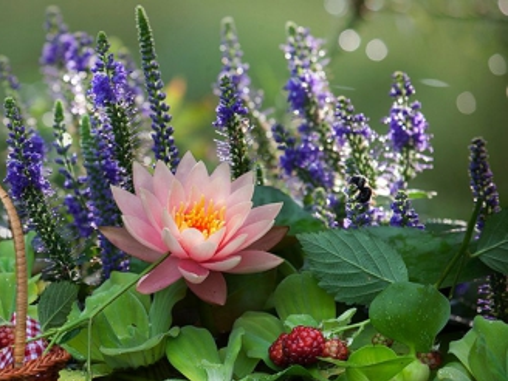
the checkered cloth depth from viewpoint ... 63.8 centimeters.
distance from camera to the raspberry at (302, 346) ... 65.1 centimeters.
closest between the spot at (417, 304) and the spot at (70, 50) ... The spot at (417, 304).
the basket handle depth value ... 61.2 centimeters.
depth at the spot at (240, 202) ... 68.4 centimeters.
the spot at (477, 265) distance to camera ... 70.3 centimeters.
